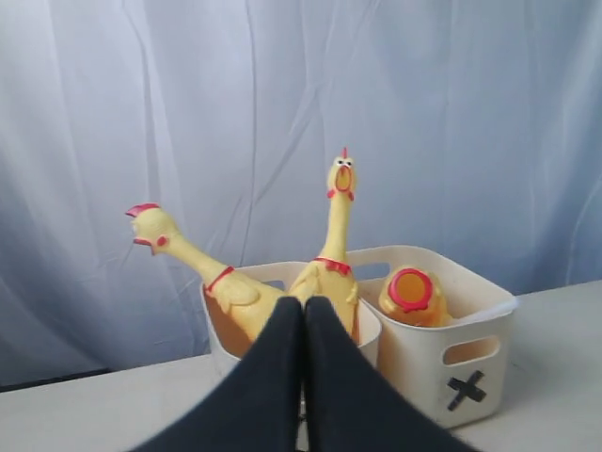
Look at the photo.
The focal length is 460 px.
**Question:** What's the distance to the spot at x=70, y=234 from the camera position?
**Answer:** 76 centimeters.

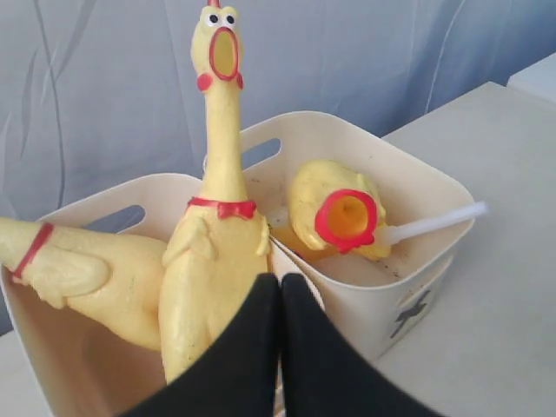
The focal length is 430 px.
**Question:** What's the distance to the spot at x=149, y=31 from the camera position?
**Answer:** 52 centimeters.

